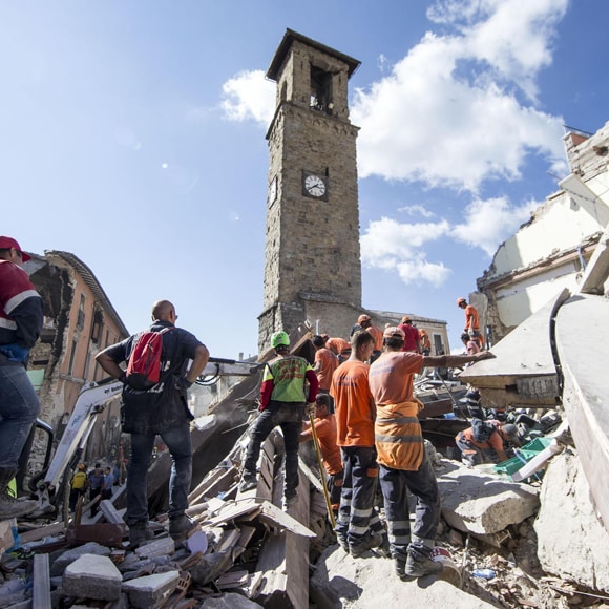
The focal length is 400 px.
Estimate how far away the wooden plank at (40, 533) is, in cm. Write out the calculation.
Opposite edges: (21, 539), (65, 526)
Actual size ≈ 36.9 cm
Apparent size = √((65 - 21)² + (539 - 526)²) = 46 px
Depth = focal length · actual size / apparent size = 400 · 36.9 / 46 = 320.9 cm
